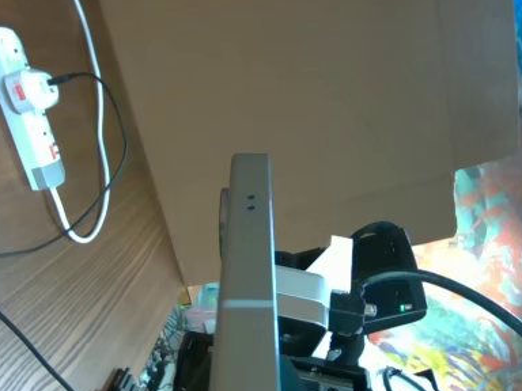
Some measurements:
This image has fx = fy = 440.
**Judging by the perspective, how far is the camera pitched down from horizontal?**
8 deg.

